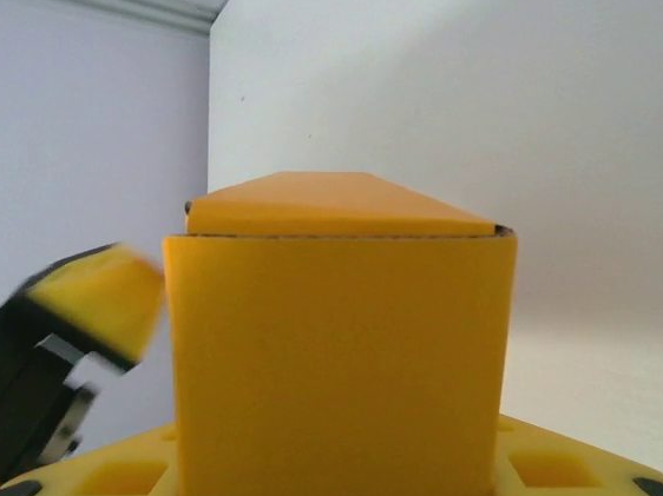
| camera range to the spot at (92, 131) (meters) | 0.607 |
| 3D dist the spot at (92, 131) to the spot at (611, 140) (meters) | 0.613 |
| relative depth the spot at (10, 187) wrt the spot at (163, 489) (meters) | 0.507 |
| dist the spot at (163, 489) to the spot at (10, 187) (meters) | 0.641 |
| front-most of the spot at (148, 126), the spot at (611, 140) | spot at (611, 140) |
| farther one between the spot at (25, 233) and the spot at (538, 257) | spot at (25, 233) |
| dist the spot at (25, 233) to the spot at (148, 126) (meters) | 0.210 |
